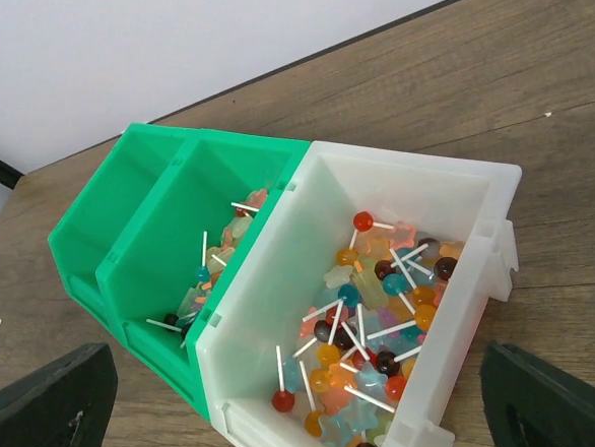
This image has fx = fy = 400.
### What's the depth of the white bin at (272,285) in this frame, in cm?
Its depth is about 23 cm.

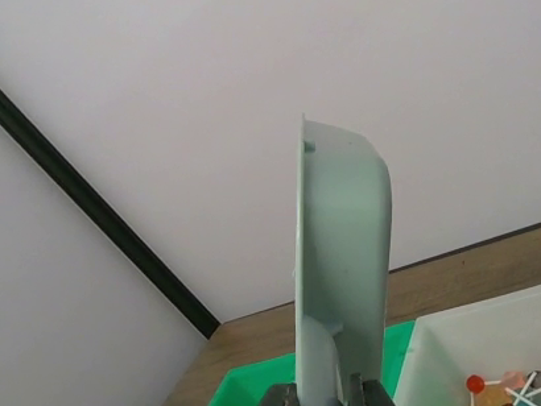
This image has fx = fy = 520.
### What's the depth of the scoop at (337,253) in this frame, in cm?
Its depth is about 11 cm.

